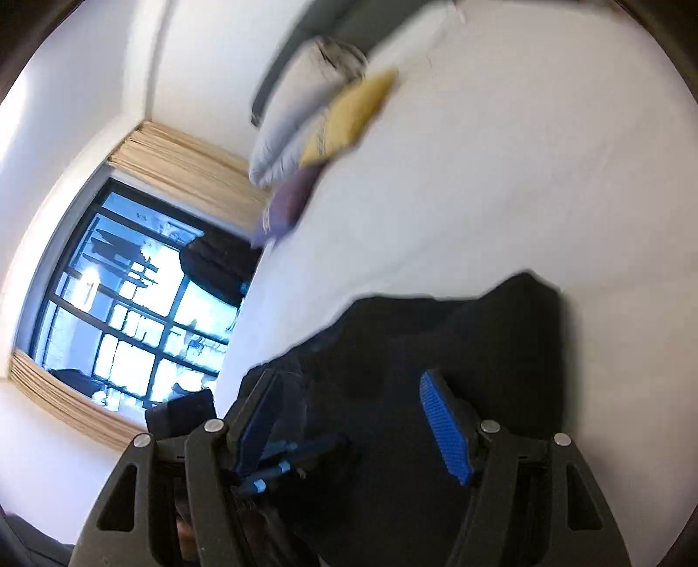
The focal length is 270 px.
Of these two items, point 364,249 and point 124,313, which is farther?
point 124,313

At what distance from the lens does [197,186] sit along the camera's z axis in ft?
6.770

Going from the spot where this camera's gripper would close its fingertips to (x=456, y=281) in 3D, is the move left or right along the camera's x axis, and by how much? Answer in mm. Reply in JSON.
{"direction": "right", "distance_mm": 90}

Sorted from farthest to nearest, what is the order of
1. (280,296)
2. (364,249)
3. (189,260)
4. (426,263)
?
1. (189,260)
2. (280,296)
3. (364,249)
4. (426,263)

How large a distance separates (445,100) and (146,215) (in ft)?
8.848

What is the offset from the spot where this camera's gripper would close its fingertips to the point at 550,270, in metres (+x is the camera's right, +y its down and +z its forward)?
(0.131, -0.056, 0.006)

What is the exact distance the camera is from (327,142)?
2.701 feet

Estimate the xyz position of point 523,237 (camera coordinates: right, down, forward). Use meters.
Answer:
(0.132, -0.048, 0.163)

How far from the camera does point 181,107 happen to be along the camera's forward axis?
1749 mm

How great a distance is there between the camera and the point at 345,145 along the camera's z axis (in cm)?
75.9

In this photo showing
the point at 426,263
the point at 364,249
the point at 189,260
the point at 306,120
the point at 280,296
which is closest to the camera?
the point at 426,263

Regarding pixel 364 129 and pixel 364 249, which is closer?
pixel 364 249

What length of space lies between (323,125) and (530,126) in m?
0.867

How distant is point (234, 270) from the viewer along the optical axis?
1953 millimetres

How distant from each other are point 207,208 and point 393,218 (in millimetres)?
2348

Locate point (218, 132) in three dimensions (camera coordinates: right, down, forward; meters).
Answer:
(-1.278, -1.682, 2.056)

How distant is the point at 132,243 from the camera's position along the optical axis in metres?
1.971

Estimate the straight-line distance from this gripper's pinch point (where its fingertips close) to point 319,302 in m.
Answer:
0.323

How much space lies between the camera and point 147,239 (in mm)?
2037

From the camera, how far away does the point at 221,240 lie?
197.2cm

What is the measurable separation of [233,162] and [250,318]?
2173 mm

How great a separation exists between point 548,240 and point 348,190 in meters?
0.536

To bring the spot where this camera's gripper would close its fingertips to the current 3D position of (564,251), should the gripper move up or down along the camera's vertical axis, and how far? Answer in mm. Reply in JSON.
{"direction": "up", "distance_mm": 69}

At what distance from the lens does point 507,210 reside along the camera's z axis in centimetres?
18.6

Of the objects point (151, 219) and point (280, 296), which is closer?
point (280, 296)

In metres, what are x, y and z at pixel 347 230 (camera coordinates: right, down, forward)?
(0.002, -0.132, 0.486)

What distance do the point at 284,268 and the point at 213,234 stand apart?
1.549 m
